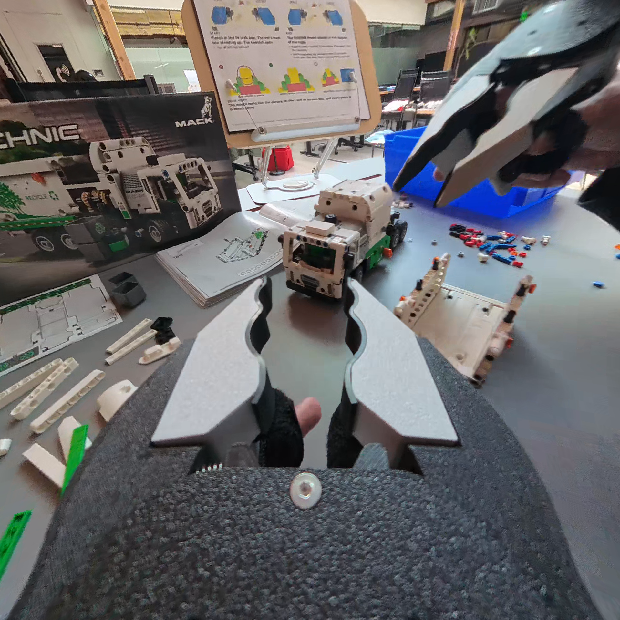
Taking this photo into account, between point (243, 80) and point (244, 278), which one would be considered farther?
point (243, 80)

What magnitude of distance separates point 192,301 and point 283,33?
510 millimetres

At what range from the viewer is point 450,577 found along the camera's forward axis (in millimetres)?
40

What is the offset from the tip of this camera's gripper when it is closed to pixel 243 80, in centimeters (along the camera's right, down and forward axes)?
(-11.5, -38.1, 29.6)

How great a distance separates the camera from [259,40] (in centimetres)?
45.0

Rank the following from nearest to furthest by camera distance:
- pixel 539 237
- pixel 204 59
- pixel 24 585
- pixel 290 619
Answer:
pixel 290 619 → pixel 24 585 → pixel 539 237 → pixel 204 59

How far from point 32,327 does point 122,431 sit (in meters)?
0.346

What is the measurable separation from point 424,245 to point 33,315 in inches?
19.91

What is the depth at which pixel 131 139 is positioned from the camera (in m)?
0.333

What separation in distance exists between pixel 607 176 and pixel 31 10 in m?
7.656

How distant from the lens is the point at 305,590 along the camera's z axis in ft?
0.127

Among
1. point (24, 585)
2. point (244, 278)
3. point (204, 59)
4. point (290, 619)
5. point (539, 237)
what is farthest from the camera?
point (204, 59)

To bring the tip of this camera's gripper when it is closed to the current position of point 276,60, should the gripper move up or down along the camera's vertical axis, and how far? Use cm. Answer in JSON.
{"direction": "up", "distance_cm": 42.8}

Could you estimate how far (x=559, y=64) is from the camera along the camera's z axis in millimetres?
168

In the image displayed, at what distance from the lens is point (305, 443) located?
0.579ft

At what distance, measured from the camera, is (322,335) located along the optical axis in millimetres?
253

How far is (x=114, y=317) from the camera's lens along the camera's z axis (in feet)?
0.956

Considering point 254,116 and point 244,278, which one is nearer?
point 244,278

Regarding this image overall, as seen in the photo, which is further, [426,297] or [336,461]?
[426,297]

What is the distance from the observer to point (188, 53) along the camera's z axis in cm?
492.9

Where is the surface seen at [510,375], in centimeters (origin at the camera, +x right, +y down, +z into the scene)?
(15.8, 5.2, 20.6)

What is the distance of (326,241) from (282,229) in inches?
7.18

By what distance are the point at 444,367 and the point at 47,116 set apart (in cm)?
44.5

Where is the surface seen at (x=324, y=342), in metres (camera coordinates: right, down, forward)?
(0.013, 0.031, 0.245)

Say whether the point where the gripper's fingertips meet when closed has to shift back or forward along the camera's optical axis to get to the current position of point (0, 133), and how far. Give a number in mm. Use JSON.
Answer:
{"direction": "forward", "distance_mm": 114}

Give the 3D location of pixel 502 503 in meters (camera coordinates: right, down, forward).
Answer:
(0.038, 0.038, 0.052)

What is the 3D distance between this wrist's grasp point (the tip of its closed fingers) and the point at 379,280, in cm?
18.6
